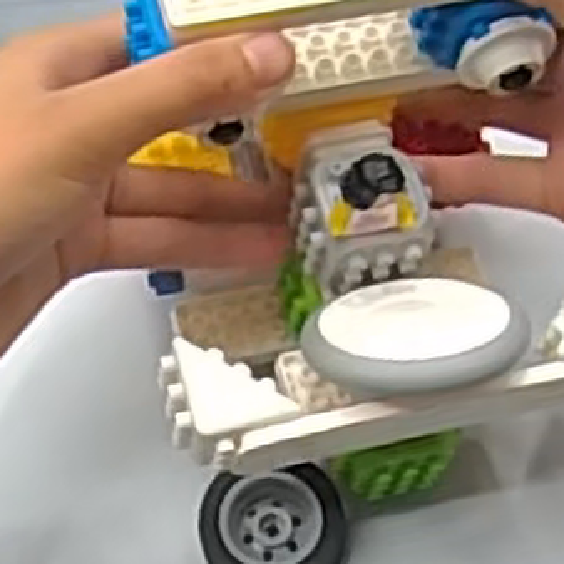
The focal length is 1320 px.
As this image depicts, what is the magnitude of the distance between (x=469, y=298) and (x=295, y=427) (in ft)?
0.198

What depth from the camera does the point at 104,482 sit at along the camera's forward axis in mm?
416

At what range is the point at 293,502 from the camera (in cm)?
39.6

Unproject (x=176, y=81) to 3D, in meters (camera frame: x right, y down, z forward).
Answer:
(-0.025, -0.047, 0.310)

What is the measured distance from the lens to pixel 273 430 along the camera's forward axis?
338 millimetres

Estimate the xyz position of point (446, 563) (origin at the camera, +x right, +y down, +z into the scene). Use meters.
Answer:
(0.049, 0.084, 0.402)

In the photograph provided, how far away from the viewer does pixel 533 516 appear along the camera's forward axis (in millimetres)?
407

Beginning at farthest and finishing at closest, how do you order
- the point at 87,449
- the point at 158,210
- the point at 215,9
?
the point at 87,449
the point at 158,210
the point at 215,9

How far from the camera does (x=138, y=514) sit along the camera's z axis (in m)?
0.411

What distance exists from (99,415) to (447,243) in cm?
12.9

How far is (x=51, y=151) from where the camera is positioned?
0.308m

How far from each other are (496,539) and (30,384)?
15.4 centimetres

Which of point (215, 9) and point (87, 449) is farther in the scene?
point (87, 449)

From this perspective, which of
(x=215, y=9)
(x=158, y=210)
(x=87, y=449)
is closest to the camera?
(x=215, y=9)

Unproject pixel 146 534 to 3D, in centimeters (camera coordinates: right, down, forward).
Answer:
(-4.2, 7.8, 40.9)

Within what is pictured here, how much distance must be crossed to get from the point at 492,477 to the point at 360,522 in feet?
0.144

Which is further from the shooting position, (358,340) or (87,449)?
(87,449)

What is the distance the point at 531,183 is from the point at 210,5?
121 millimetres

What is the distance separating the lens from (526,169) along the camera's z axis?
0.398 metres

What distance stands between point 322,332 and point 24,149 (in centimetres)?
9.3

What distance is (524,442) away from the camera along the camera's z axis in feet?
1.380

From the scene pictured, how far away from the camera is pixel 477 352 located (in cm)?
33.7
